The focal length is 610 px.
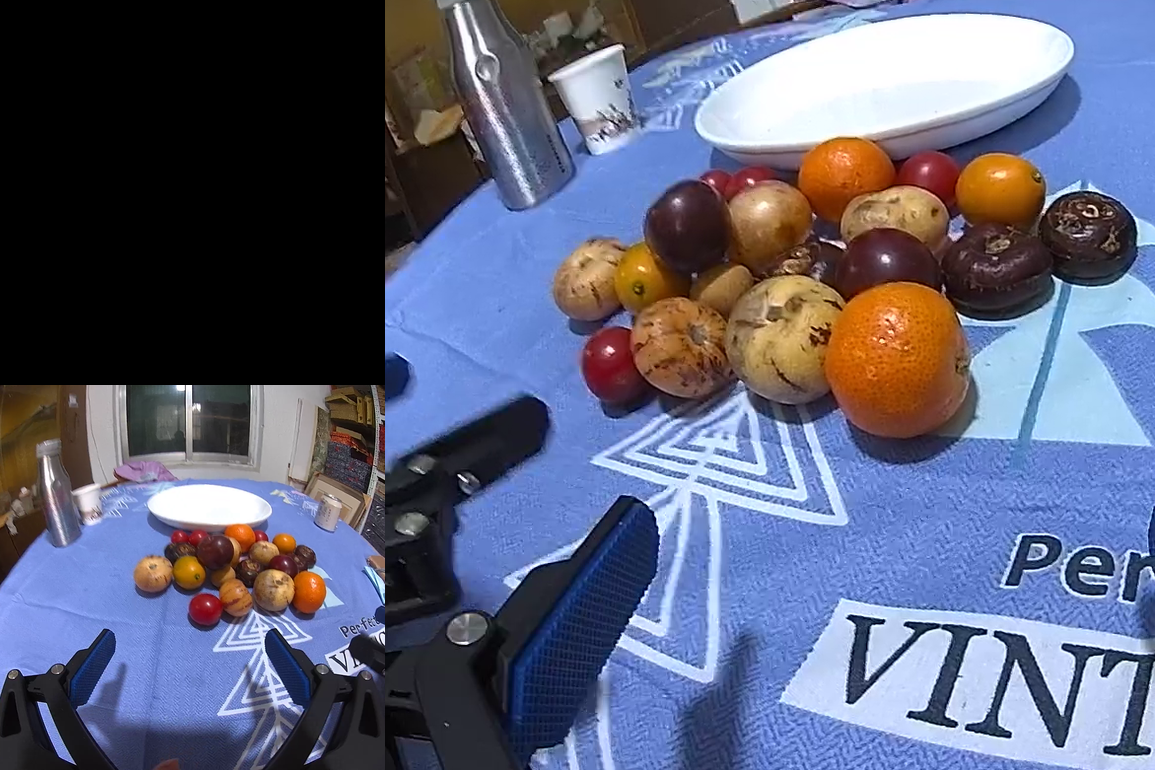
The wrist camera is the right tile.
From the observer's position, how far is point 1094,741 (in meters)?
0.104

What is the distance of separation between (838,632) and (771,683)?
23mm

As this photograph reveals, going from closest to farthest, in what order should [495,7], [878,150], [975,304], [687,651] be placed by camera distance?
[687,651] < [975,304] < [878,150] < [495,7]

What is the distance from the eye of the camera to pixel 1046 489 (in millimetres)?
159

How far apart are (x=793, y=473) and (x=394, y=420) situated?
0.846 feet

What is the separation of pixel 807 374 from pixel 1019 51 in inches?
12.74

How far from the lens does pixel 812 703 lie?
0.451 feet

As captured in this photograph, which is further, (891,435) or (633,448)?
(633,448)

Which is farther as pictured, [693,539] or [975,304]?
[975,304]

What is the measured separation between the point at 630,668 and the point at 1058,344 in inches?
6.91

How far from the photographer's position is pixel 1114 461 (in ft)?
0.509

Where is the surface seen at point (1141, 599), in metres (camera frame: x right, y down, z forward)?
(0.088, 0.056, 0.123)

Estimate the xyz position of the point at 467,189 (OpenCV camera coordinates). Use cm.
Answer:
(-89.1, -51.5, 152.0)

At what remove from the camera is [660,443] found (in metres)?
0.230

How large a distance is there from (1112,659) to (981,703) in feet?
0.108

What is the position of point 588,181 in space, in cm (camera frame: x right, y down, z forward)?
(-15.6, -16.1, 46.7)

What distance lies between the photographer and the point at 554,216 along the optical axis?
43.5 cm

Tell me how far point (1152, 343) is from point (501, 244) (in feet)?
1.442

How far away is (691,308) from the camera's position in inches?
9.01

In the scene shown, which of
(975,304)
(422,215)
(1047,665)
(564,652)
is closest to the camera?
(564,652)

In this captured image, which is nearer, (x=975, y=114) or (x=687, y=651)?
(x=687, y=651)

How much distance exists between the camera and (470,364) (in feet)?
1.051

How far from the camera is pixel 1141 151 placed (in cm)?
26.1
